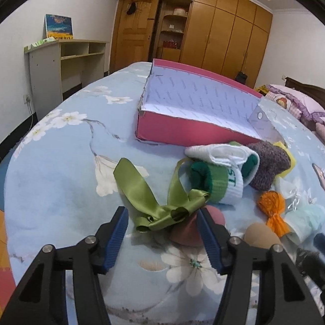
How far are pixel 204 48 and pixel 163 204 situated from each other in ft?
9.76

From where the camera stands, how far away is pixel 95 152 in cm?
18.1

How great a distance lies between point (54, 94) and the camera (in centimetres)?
95.0

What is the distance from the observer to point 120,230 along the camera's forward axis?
0.09 metres

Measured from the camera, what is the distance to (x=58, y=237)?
0.333 feet

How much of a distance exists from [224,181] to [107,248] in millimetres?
128

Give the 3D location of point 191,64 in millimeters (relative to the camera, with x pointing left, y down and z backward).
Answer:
(-519, -1805, -2355)

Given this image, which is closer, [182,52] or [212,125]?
[212,125]

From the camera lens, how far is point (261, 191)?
19.1 cm

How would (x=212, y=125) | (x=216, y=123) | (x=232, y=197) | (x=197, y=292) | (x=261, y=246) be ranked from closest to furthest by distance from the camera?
1. (x=197, y=292)
2. (x=261, y=246)
3. (x=232, y=197)
4. (x=212, y=125)
5. (x=216, y=123)

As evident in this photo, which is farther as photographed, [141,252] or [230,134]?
[230,134]

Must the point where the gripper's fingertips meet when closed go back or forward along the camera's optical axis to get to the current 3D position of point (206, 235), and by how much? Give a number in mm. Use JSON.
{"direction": "back", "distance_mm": 39}

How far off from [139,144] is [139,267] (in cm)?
15.4

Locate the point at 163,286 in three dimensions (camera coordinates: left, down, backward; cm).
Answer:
(-0.1, 9.4, -8.9)

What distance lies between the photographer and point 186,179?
0.603 ft

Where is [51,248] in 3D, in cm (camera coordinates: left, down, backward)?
(6.1, 4.7, -5.8)

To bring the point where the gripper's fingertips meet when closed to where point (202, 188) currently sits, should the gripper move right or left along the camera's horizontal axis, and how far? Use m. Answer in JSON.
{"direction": "right", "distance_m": 0.046}

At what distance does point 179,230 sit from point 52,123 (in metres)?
0.25

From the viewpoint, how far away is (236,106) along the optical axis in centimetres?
33.5

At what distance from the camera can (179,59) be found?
235.5cm

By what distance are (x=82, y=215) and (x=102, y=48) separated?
219.9 centimetres

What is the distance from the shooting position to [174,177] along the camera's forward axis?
0.564 ft

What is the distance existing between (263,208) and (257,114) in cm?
26.7

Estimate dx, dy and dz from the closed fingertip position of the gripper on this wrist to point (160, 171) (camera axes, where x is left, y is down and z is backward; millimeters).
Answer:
(2, -31, -55)

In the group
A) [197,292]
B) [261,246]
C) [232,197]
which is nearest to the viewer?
[197,292]

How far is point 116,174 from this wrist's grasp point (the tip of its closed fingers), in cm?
6.4

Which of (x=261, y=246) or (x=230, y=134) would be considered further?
(x=230, y=134)
